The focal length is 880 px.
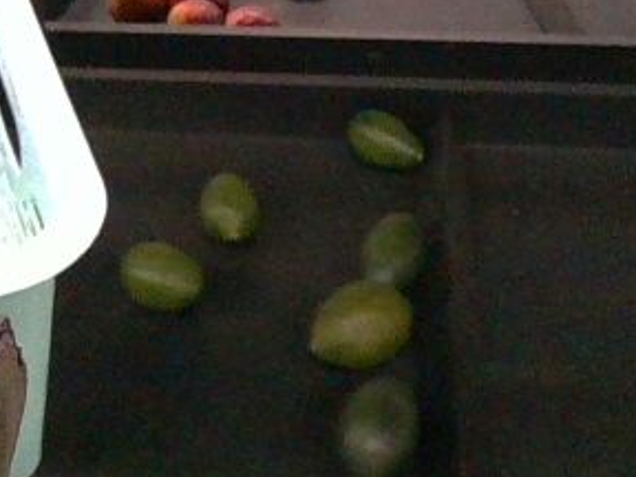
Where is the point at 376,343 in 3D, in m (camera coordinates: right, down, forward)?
(0.044, 0.079, 0.690)

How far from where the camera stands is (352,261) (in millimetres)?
791

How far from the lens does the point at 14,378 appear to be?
101 millimetres

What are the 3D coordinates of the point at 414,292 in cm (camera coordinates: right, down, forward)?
(8.2, 4.5, 76.5)

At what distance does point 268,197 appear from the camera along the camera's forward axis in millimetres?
785

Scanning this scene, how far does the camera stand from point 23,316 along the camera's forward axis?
1.012ft

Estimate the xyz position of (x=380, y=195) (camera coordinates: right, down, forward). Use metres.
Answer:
(0.062, -0.044, 0.876)

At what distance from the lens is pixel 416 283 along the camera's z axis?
0.770 metres

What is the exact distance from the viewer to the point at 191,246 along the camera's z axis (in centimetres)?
64.1

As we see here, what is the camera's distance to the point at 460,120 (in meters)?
0.926

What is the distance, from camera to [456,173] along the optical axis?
83.9 centimetres

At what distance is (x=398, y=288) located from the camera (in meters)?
0.752
